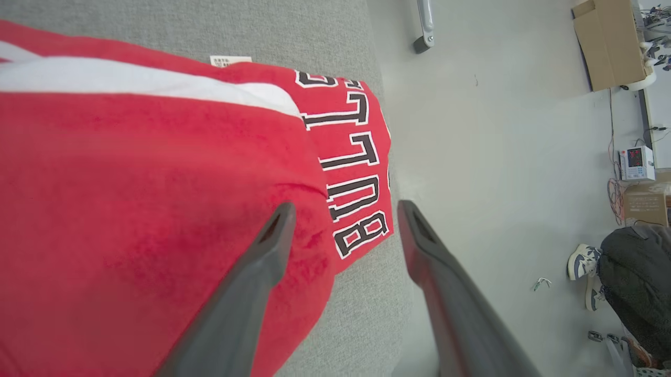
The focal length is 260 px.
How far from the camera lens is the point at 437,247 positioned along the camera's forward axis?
0.080m

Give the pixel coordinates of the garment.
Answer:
(147, 183)

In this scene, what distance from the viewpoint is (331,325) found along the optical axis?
0.682 ft

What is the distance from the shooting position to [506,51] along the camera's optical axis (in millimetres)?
1116

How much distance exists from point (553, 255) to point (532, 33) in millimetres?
1120

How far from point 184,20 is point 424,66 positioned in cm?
86.6

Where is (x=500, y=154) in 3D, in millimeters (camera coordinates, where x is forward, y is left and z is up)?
(1058, -690, 140)

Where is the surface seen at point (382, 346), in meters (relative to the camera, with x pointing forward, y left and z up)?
(0.241, -0.045, -0.151)

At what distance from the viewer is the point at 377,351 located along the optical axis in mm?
237

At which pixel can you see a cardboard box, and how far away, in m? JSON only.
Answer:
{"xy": [609, 42], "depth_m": 1.442}

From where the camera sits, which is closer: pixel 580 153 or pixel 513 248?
pixel 513 248

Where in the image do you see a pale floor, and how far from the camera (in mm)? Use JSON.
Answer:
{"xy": [498, 130], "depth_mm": 1058}

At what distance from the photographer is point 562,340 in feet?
4.214

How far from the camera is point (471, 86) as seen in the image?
0.982 metres

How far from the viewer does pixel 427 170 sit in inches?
33.28

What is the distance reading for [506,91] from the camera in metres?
1.101

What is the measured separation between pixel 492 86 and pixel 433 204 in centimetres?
61.3

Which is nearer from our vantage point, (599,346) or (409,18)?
(409,18)

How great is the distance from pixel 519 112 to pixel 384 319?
4.225 ft

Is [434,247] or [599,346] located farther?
[599,346]
